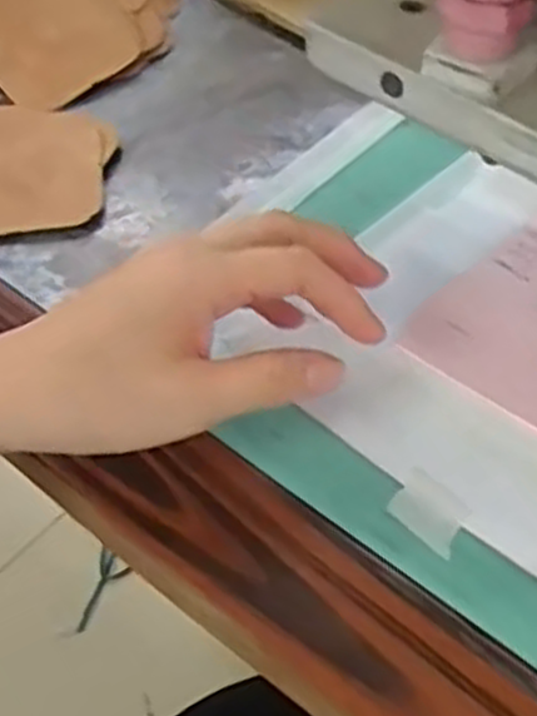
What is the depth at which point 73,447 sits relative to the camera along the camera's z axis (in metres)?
0.327

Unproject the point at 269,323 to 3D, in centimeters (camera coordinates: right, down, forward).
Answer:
(0.1, -1.4, 40.3)

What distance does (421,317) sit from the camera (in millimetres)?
428

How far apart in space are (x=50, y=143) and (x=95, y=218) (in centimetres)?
5.9

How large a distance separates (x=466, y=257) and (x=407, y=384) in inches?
3.64

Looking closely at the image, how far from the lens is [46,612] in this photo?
1.123 m

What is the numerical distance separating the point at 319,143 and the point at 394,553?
0.807 ft

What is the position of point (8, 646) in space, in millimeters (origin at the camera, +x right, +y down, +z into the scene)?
(-304, 340, 1116)

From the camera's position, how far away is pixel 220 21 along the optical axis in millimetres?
582

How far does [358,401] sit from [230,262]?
0.090 meters

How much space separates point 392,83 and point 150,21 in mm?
241

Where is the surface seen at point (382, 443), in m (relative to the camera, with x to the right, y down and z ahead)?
(0.046, 0.035, 0.379)

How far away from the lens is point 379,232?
1.532 ft

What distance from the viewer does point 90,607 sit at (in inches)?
44.53

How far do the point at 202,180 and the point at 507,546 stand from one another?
0.244 meters

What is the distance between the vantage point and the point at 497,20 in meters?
0.338

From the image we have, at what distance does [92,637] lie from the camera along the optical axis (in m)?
1.135

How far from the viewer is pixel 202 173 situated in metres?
0.494
